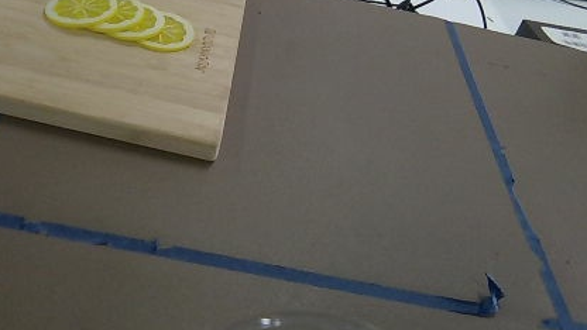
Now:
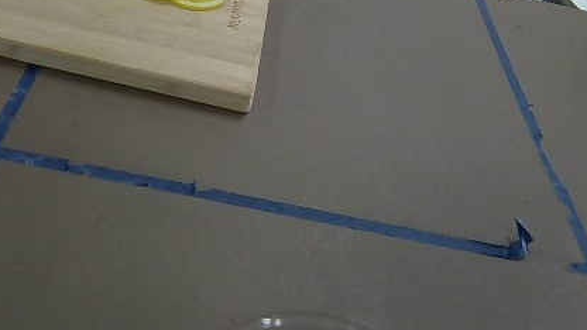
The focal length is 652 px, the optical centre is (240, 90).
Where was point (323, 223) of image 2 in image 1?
[290, 282]
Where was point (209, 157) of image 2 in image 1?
[173, 211]
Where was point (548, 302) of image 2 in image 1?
out of view
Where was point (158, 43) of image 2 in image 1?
[123, 88]
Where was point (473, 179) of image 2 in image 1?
[444, 229]
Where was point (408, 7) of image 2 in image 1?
[381, 44]
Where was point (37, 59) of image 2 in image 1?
out of view
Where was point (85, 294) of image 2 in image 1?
out of view
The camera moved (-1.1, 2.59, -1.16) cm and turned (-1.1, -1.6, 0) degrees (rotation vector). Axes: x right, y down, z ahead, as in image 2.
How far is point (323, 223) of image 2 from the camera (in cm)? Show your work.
Same point in image 1: (290, 282)
Lens distortion: small
With the camera's turn undone = (290, 282) rotated by (1.1, 1.6, 0) degrees = (308, 269)
Disparity in y = 269 − 223 = 46 px
Pixels from centre = 269 − 90 = 179 px
Depth = (focal length × move down − pixels from centre × move ahead) / disparity = (652 × 2.59 − 179 × (-1.16)) / 46 = (1688.68 − (-207.64)) / 46 = 1896.32 / 46 = 41.2 cm
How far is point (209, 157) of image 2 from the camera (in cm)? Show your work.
Same point in image 1: (173, 211)
Lens distortion: small
With the camera's turn undone = (173, 211) rotated by (1.1, 1.6, 0) degrees = (192, 198)
Disparity in y = 198 − 157 = 41 px
Pixels from centre = 198 − 90 = 108 px
Depth = (focal length × move down − pixels from centre × move ahead) / disparity = (652 × 2.59 − 108 × (-1.16)) / 41 = (1688.68 − (-125.28)) / 41 = 1813.96 / 41 = 44.2 cm
